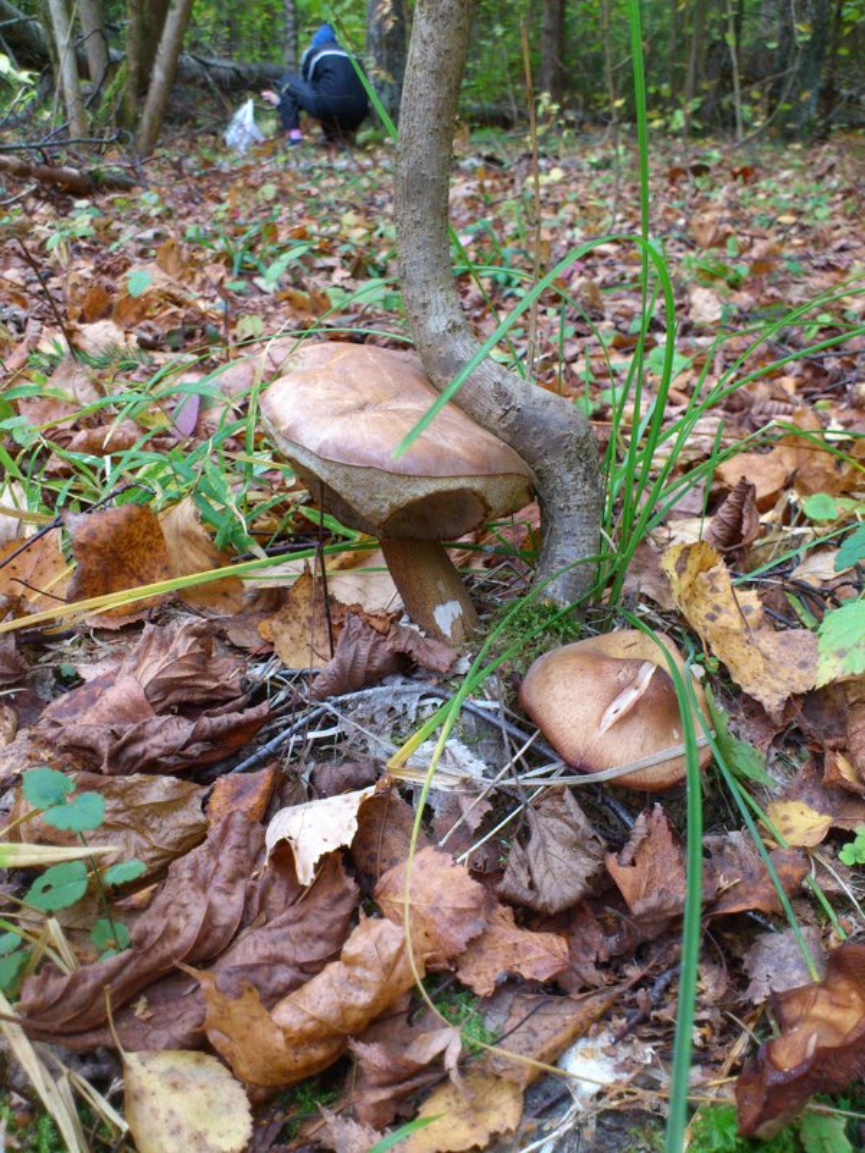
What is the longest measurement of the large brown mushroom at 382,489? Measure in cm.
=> roughly 12.8 cm
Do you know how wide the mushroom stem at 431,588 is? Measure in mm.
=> roughly 28 mm
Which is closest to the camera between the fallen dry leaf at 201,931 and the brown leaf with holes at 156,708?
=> the fallen dry leaf
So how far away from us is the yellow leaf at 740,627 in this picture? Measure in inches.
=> roughly 18.4 in
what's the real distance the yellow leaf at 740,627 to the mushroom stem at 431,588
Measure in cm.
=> roughly 13.9 cm
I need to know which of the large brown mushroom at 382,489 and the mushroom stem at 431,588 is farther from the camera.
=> the mushroom stem
